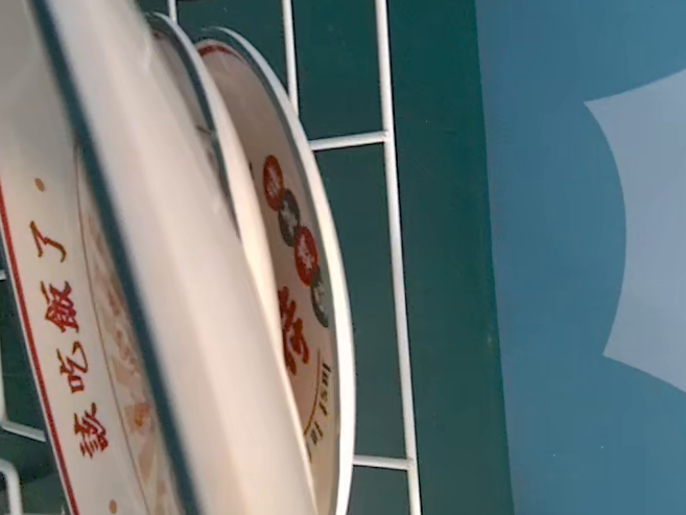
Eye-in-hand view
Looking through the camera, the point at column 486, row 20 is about 66.0 centimeters away.
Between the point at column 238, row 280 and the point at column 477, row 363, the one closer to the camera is the point at column 238, row 280.
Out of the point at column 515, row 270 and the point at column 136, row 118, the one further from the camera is the point at column 515, row 270.
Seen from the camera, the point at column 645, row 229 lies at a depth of 60.9 centimeters.
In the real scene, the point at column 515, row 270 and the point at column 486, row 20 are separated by 22.1 centimeters, point to point.
